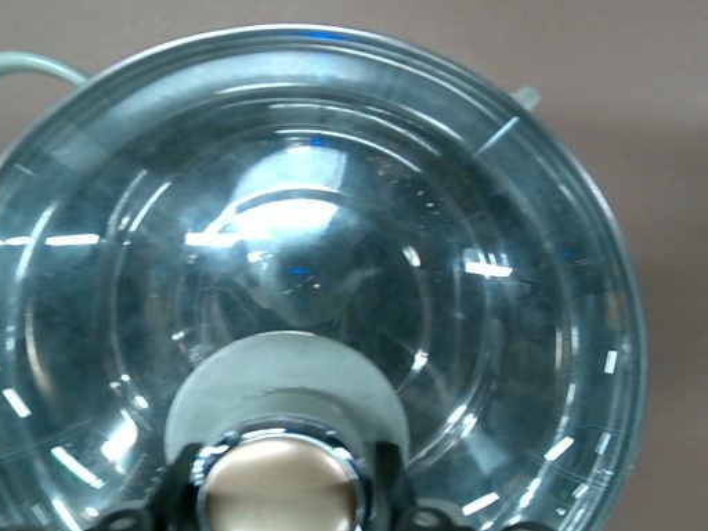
### What is the true 3D distance from the tan knob @ (282, 502) to point (176, 263) in centimetres? Use a full sentence.
A string stretched from the tan knob @ (282, 502) to point (176, 263) would measure 10.9 centimetres.

### please estimate depth for the tan knob @ (282, 502)
[centimetres] Use a full sentence.
From where the picture was taken, the tan knob @ (282, 502) is about 12.9 centimetres away.

### How far back is point (487, 26) relative to point (429, 497), as seen by the camera in centimetres? Use a full sentence.
Measured from the camera, point (487, 26) sits behind point (429, 497) by 8.8 centimetres.

### Point (487, 26) to point (278, 465), how far in centimetres? Use a full sentence.
The Euclidean distance from point (487, 26) to point (278, 465) measures 26.5 centimetres.

### What distance separates point (112, 358) from the camera in centimetres? Use a full sentence.
Point (112, 358) sits 20.4 centimetres from the camera.

### Please compute the straight-line distance between point (429, 497) and point (112, 358). [centimetres] Use a full sentence.
A string stretched from point (429, 497) to point (112, 358) would measure 13.6 centimetres.

